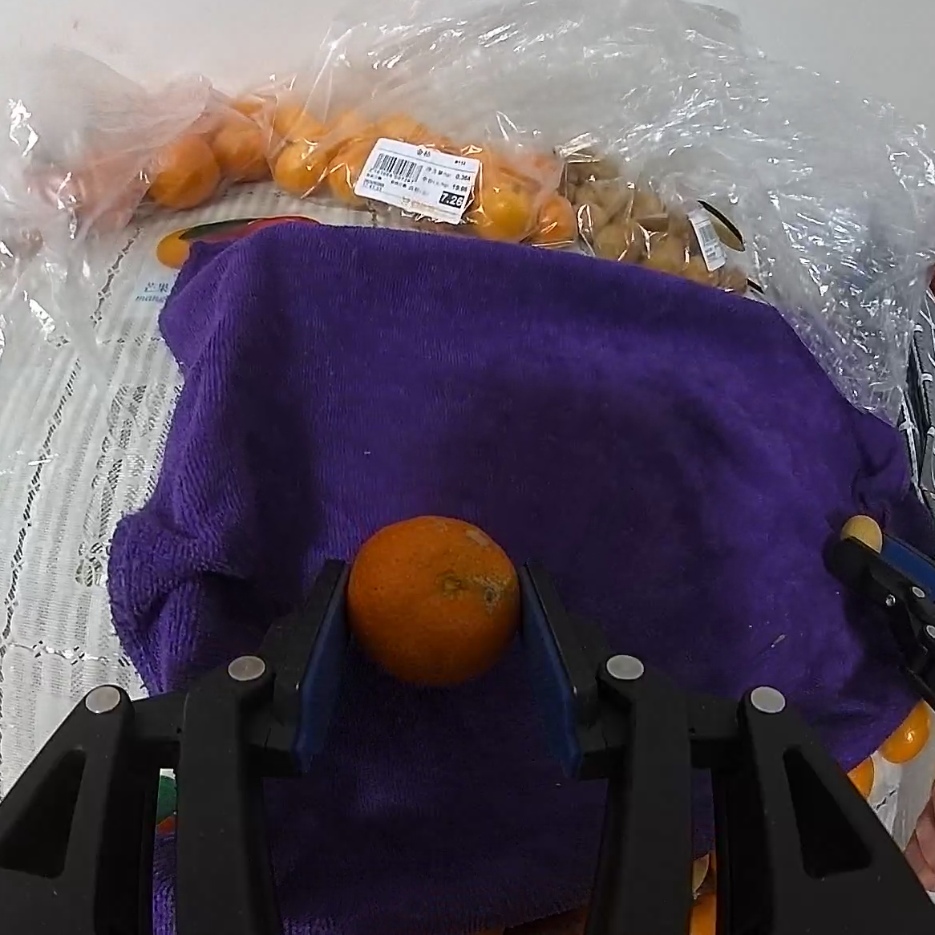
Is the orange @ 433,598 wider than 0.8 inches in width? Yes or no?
Yes.

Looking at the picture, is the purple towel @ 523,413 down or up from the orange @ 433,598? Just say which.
Up.

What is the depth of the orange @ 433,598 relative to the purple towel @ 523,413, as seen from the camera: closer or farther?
Closer.

